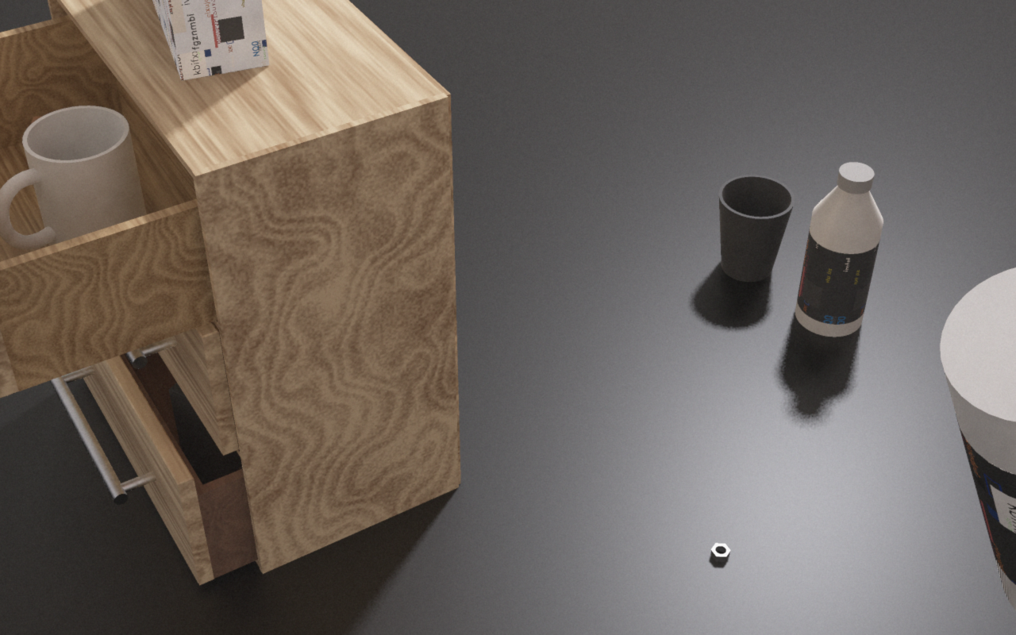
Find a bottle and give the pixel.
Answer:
(840,255)

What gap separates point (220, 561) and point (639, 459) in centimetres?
35.4

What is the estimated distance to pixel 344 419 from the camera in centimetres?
105.0

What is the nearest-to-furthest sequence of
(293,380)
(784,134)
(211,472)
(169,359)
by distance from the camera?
(293,380)
(169,359)
(211,472)
(784,134)

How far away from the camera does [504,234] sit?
1.43 meters

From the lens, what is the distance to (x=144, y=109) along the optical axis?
0.92 meters

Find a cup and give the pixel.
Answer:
[750, 234]

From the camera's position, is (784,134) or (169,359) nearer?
(169,359)

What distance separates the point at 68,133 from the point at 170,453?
23.8 centimetres

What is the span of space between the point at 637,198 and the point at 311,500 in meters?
0.56

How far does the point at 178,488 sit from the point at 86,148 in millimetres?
249

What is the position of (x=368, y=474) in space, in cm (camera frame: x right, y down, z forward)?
(-10.8, 12.1, 110.0)

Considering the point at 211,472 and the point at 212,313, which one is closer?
the point at 212,313

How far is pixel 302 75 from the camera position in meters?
0.95

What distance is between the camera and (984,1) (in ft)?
5.93

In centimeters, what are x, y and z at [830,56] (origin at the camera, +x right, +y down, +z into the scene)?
(38.6, -31.2, 170.1)

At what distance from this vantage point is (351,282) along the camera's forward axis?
975 mm

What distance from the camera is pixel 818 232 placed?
1256 mm

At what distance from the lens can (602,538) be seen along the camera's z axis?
112.8 centimetres
